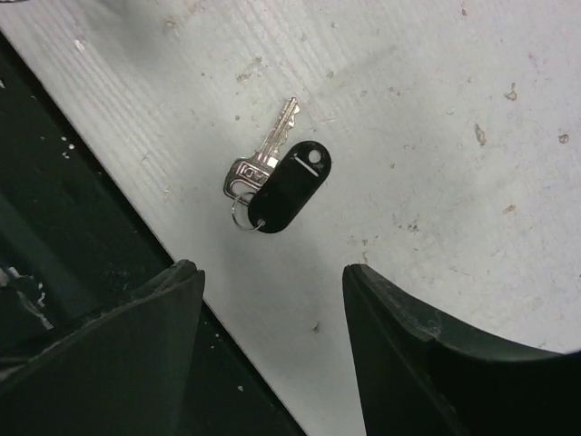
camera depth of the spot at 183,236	7.3 inches
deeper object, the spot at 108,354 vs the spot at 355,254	the spot at 355,254
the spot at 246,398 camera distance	8.2 inches
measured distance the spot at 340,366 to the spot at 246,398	2.1 inches
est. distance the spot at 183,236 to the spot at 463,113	5.7 inches
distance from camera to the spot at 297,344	8.1 inches
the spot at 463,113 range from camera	7.4 inches
